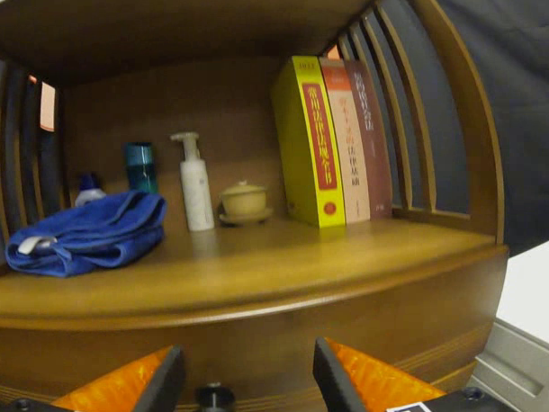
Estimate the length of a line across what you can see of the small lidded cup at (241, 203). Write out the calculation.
Actual size ≈ 8.6 cm
Opposite edges: (218, 208), (266, 199)
Apparent size = √((266 - 218)² + (208 - 199)²) = 49 px
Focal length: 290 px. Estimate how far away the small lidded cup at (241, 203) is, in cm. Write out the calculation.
Distance from the camera = focal length · actual size / apparent size = 290 · 8.6 / 49 = 50.9 cm
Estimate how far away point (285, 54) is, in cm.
50.9
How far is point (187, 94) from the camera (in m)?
0.53
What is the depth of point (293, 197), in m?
0.52
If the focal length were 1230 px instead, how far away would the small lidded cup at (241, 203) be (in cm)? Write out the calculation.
Distance from the camera = focal length · actual size / apparent size = 1230 · 8.6 / 49 = 215.9 cm
